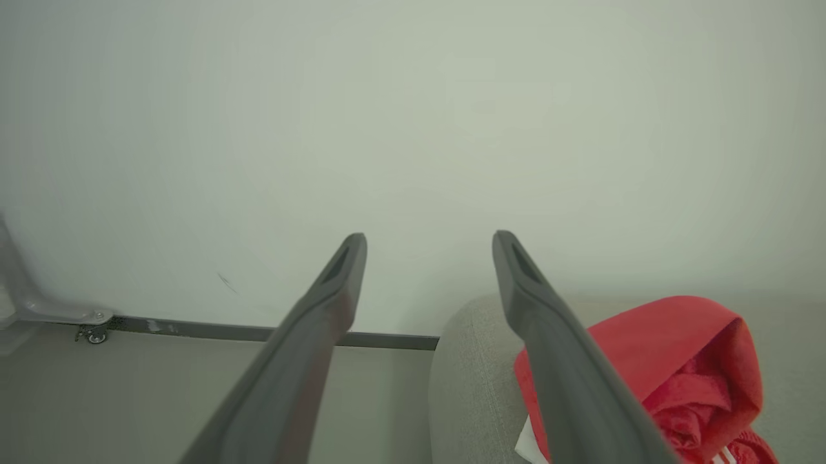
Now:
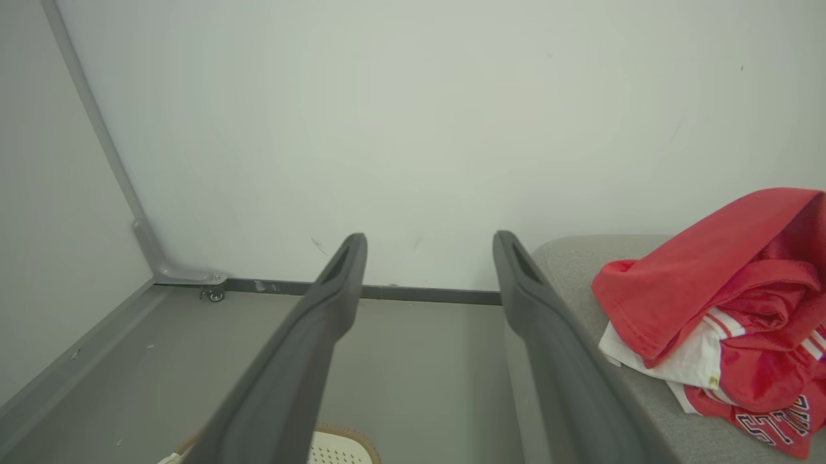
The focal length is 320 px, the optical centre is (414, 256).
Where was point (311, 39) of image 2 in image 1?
[227, 60]
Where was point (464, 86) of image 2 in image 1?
[396, 131]
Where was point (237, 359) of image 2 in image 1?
[115, 421]
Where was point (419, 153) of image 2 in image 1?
[348, 193]
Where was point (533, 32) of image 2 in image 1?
[467, 88]
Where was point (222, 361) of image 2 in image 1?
[95, 423]
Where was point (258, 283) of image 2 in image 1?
[151, 323]
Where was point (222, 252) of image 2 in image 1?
[108, 285]
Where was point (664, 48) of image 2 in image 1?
[587, 118]
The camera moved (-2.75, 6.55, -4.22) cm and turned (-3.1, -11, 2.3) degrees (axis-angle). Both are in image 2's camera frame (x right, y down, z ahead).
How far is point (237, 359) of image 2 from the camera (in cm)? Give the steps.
In image 1: (115, 421)
Lens distortion: too large to triangulate
Depth: about 78.7 cm
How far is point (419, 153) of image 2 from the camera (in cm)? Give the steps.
In image 1: (348, 193)
Lens distortion: small
Without the rotation = (348, 193) rotated by (3.1, 11, -2.3) degrees = (407, 178)
Shift in y = 178 - 153 = 25 px
Pixels from centre = 178 - 256 = -78 px
Depth = (focal length * move down - pixels from centre * move ahead) / shift = (320 * 6.55 - (-78) * (-4.22)) / 25 = (2096 - 329.16) / 25 = 1766.84 / 25 = 70.7 cm
